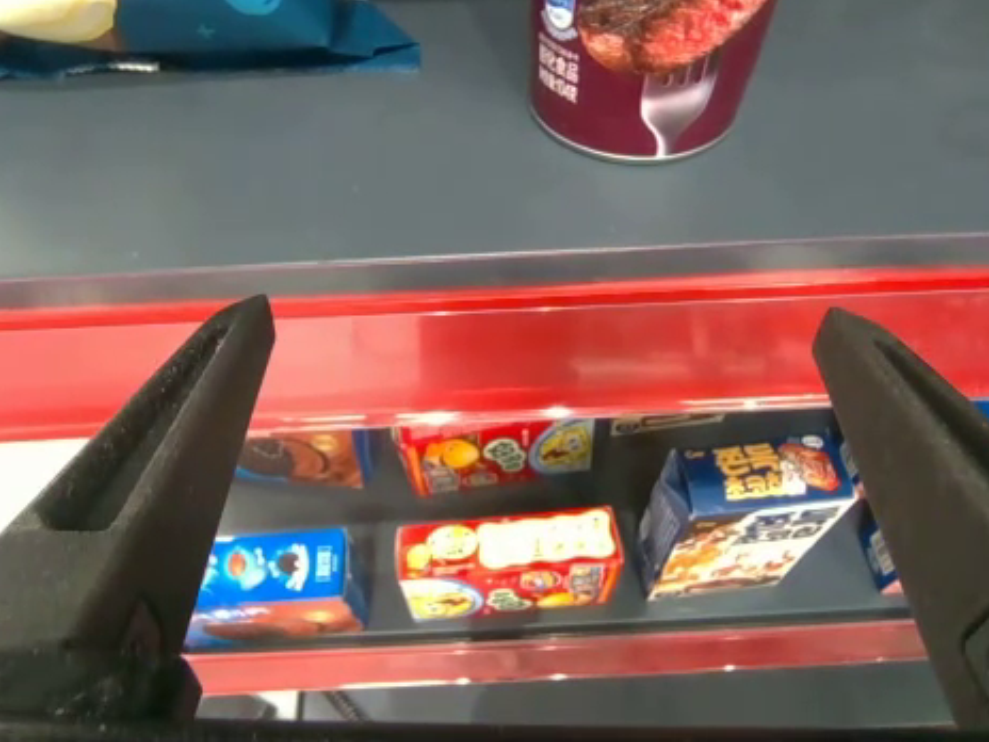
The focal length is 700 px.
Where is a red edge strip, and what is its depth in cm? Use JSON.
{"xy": [732, 649], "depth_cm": 50.2}
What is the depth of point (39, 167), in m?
0.21
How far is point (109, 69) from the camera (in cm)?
23.9
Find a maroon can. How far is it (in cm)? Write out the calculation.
Pixel: (646, 37)
Opposite edges: (536, 68), (753, 68)
Apparent size = 753 - 536 = 217 px
Actual size ≈ 6.1 cm
Distance from the camera = focal length × actual size / apparent size = 700 × 6.1 / 217 = 19.7 cm
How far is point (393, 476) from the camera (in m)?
0.56
